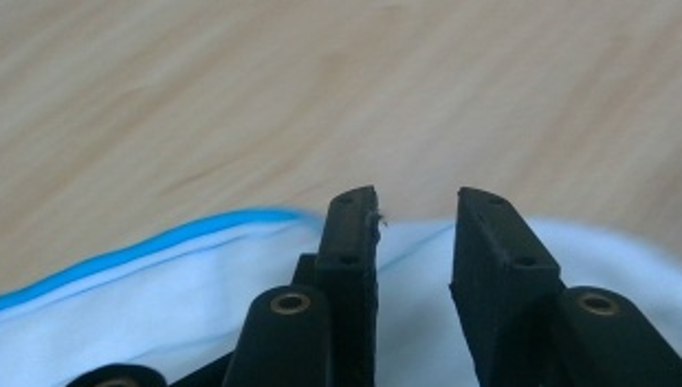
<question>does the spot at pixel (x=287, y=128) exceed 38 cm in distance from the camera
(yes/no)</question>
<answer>no</answer>
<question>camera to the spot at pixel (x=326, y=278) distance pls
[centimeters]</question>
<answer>Looks like 7.7 cm.</answer>
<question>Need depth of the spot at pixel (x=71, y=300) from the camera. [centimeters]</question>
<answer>Somewhere near 18.3 cm.</answer>
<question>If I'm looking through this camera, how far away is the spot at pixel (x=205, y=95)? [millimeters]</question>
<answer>Somewhere near 225 mm.</answer>
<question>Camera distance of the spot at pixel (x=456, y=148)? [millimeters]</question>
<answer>Somewhere near 192 mm.</answer>
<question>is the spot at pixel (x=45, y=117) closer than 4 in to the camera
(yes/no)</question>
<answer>no</answer>
